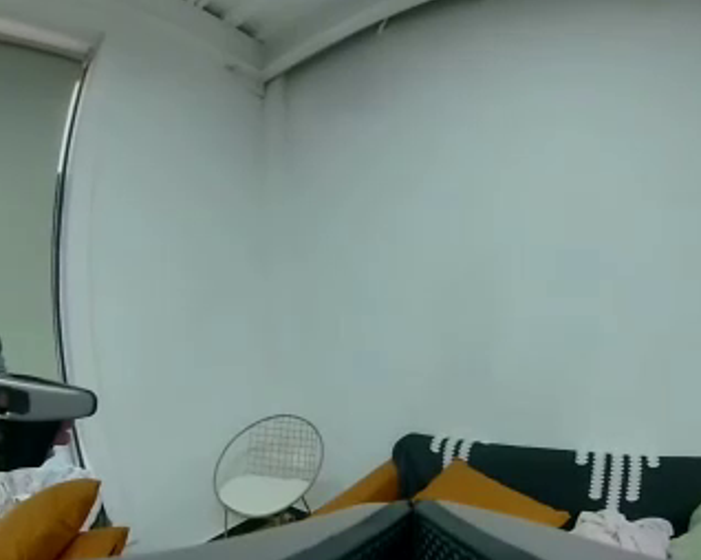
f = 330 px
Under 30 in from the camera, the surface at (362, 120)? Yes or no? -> no
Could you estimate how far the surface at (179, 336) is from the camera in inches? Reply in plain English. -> That's 64.4 in.
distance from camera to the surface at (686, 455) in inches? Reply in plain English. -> 30.2 in from the camera.
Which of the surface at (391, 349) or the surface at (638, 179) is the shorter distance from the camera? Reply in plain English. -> The surface at (638, 179) is the nearer one.
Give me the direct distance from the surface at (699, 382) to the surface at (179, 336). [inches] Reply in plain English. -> Around 91.6 in.
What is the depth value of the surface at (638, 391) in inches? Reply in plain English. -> The camera is 36.8 in from the surface at (638, 391).
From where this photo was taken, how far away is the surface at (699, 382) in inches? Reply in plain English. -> It's about 31.0 in away.
